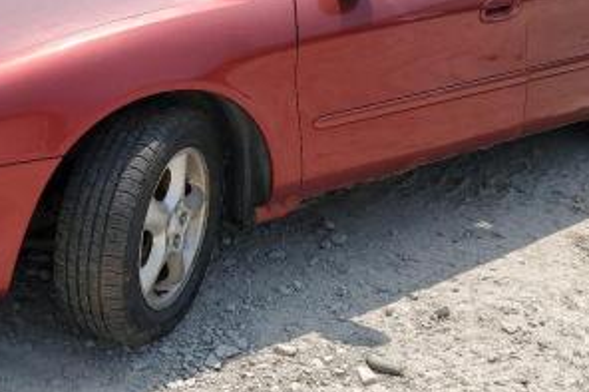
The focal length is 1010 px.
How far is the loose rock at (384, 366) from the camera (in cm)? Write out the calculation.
Edges: (364, 361), (405, 368)
Actual size ≈ 11.0 cm
Apparent size = √((405 − 364)² + (368 − 361)²) = 42 px
Distance = focal length × actual size ÷ apparent size = 1010 × 11.0 ÷ 42 = 264.5 cm
